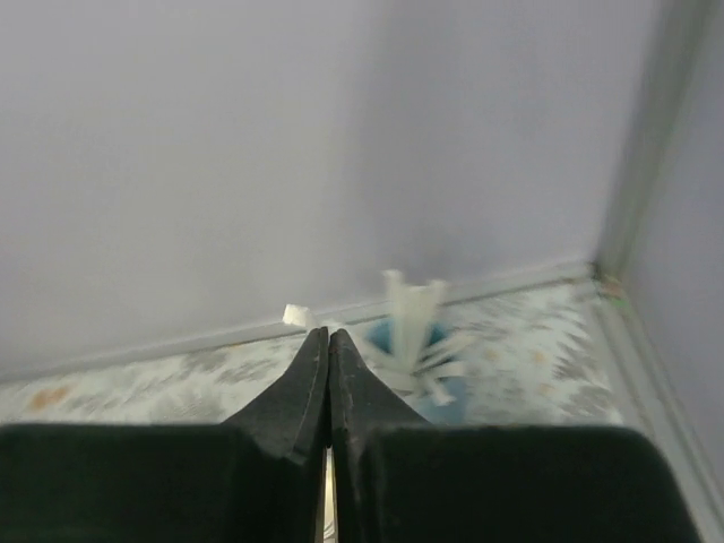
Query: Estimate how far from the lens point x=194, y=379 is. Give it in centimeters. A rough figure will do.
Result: Roughly 74 centimeters.
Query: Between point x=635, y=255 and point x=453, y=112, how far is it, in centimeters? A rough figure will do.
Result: Looks like 33 centimeters.
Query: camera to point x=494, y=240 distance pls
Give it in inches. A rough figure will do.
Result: 26 inches, roughly.
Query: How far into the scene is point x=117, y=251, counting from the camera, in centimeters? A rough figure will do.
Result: Its depth is about 59 centimeters.
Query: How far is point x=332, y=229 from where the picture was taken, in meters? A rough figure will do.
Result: 0.60 meters.
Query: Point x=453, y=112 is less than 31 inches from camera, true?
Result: Yes.
